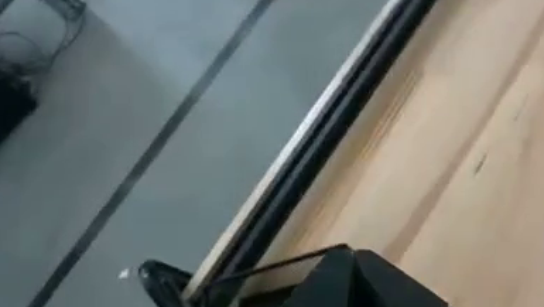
### I'd like the distance from the camera to the spot at (x=211, y=170). A rough figure will do. Answer in a sentence.
The camera depth at the spot at (x=211, y=170) is 1.7 m.

### the depth at the spot at (x=190, y=137)? A rough figure will do. Answer in a sentence.
The spot at (x=190, y=137) lies at roughly 1.9 m from the camera.

### Give me the range from the camera to the spot at (x=182, y=51). A rough figure will do. Answer in a sentence.
The spot at (x=182, y=51) has a depth from the camera of 2.2 m.

### How far from the camera would you say the spot at (x=303, y=31) is? A rough figure will do. Answer in a sentence.
Along the camera's viewing axis, the spot at (x=303, y=31) is 1.9 m out.

### Which sits closer to the camera, the spot at (x=52, y=120) or the spot at (x=146, y=231), in this frame? Answer in a sentence.
The spot at (x=52, y=120) and the spot at (x=146, y=231) differ in depth, and the closer of them is the spot at (x=146, y=231).

